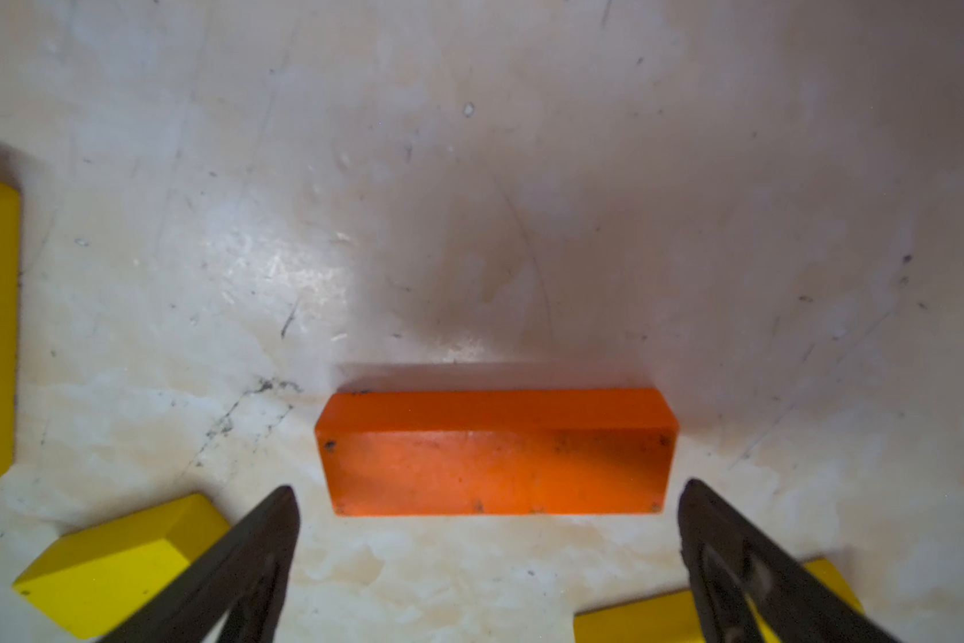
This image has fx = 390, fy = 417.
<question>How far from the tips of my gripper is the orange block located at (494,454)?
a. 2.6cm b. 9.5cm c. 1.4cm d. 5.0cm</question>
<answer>c. 1.4cm</answer>
